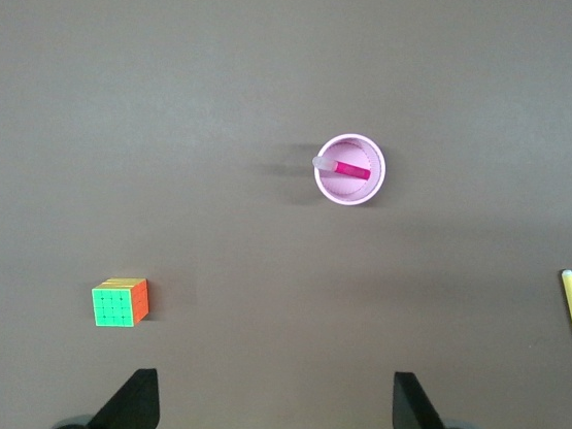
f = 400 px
(1) For pointing straight at the pink cup located at (349, 199), is the needed shift up or down in the camera frame? Reply in plain English.
Solution: Looks like up.
(2) how far ahead along the gripper direction is the pink cup located at (349, 199)
Roughly is fine. Reply in plain English.
Solution: Roughly 0.39 m.
(3) how much do we shift the wrist sideways to center the fingers on the pink cup located at (349, 199)
Roughly is fine. Reply in plain English.
Solution: Approximately 0.08 m right.
